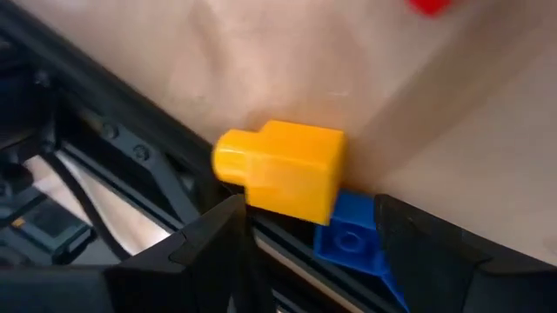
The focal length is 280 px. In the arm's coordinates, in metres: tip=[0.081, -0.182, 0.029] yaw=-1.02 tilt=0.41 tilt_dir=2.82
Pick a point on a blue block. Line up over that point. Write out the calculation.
Blue block: at (353, 235)
Spot straight below the gripper: (311, 196)
Offset right in the image ≈ 0.020 m
Offset up in the image ≈ -0.028 m
Image right, in the arm's axes = (cos(yaw), sin(yaw)) = (cos(-1.02), sin(-1.02)) = (0.523, -0.852)
Image up, in the arm's axes = (-sin(yaw), cos(yaw)) = (0.852, 0.523)
Move = offset right × image right + offset up × image up = 0.020 × (0.523, -0.852) + (-0.028) × (0.852, 0.523) = (-0.013, -0.032) m
Goal = tip + move = (0.081, -0.182) + (-0.013, -0.032) = (0.068, -0.214) m
Length of the move = √((-0.013)² + (-0.032)²) = 0.035 m
Lined up before the move (within 0.02 m)? 0.035 ≥ 0.02, so no
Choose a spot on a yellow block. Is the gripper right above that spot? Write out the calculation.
Yellow block: at (283, 169)
Spot straight below the gripper: (311, 196)
Offset right in the image ≈ -0.012 m
Offset up in the image ≈ 0.011 m
Image right, in the arm's axes = (cos(yaw), sin(yaw)) = (cos(-1.02), sin(-1.02)) = (0.523, -0.852)
Image up, in the arm's axes = (-sin(yaw), cos(yaw)) = (0.852, 0.523)
Move = offset right × image right + offset up × image up = -0.012 × (0.523, -0.852) + 0.011 × (0.852, 0.523) = (0.003, 0.016) m
Goal = tip + move = (0.081, -0.182) + (0.003, 0.016) = (0.084, -0.166) m
Length of the move = √(0.003² + 0.016²) = 0.016 m
Lined up (within 0.02 m)? 0.016 < 0.02, so yes
